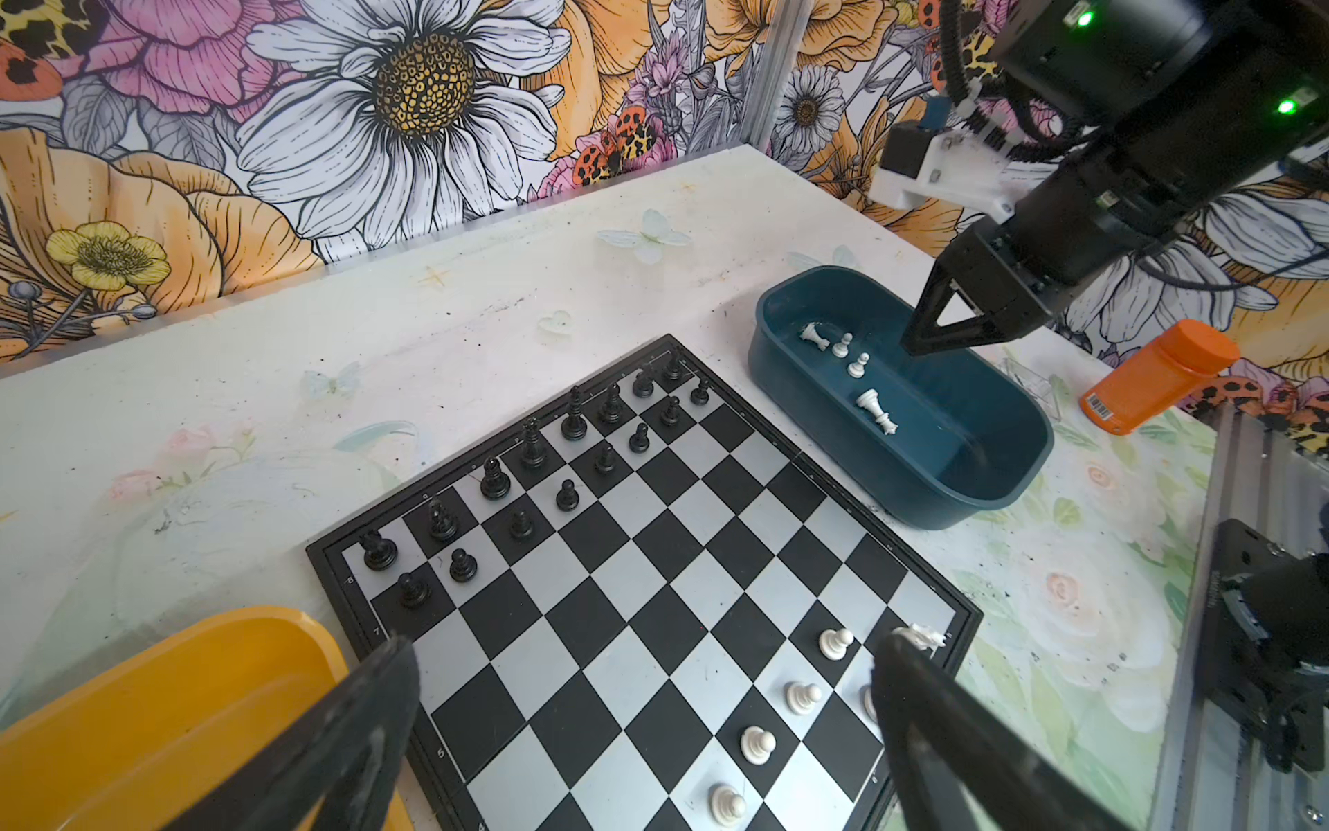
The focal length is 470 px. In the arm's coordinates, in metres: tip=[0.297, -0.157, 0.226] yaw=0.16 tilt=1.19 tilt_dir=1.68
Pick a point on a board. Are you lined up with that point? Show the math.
Board: pixel (625, 636)
Where the gripper would land if lowered vertically: (595, 773)
Gap right in the picture ≈ 0.014 m
Gap up in the picture ≈ 0.063 m
Picture right, in the arm's axes = (cos(yaw), sin(yaw)) = (cos(0.16), sin(0.16)) = (0.987, 0.159)
Picture up, in the arm's axes = (-sin(yaw), cos(yaw)) = (-0.159, 0.987)
Move = gap right * picture right + gap up * picture up = 0.014 * (0.987, 0.159) + 0.063 * (-0.159, 0.987) = (0.004, 0.064) m
Target = tip + move = (0.297, -0.157) + (0.004, 0.064) = (0.301, -0.093) m
Length of the move = sqrt(0.004^2 + 0.064^2) = 0.064 m
Lined up (within 0.02 m)? 0.064 >= 0.02, so no
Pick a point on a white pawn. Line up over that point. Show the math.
White pawn: pixel (833, 642)
Where the gripper would land if lowered vertically: (595, 773)
Gap right in the picture ≈ 0.146 m
Gap up in the picture ≈ 0.061 m
Picture right, in the arm's axes = (cos(yaw), sin(yaw)) = (cos(0.16), sin(0.16)) = (0.987, 0.159)
Picture up, in the arm's axes = (-sin(yaw), cos(yaw)) = (-0.159, 0.987)
Move = gap right * picture right + gap up * picture up = 0.146 * (0.987, 0.159) + 0.061 * (-0.159, 0.987) = (0.134, 0.083) m
Target = tip + move = (0.297, -0.157) + (0.134, 0.083) = (0.431, -0.074) m
Length of the move = sqrt(0.134^2 + 0.083^2) = 0.158 m
Already lined up (within 0.02 m)? 0.158 >= 0.02, so no
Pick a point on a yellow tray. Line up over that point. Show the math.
Yellow tray: pixel (131, 746)
Where the gripper would land if lowered vertically: (595, 773)
Gap right in the picture ≈ -0.217 m
Gap up in the picture ≈ 0.009 m
Picture right, in the arm's axes = (cos(yaw), sin(yaw)) = (cos(0.16), sin(0.16)) = (0.987, 0.159)
Picture up, in the arm's axes = (-sin(yaw), cos(yaw)) = (-0.159, 0.987)
Move = gap right * picture right + gap up * picture up = -0.217 * (0.987, 0.159) + 0.009 * (-0.159, 0.987) = (-0.216, -0.026) m
Target = tip + move = (0.297, -0.157) + (-0.216, -0.026) = (0.081, -0.183) m
Length of the move = sqrt((-0.216)^2 + (-0.026)^2) = 0.218 m
Already lined up (within 0.02 m)? 0.218 >= 0.02, so no
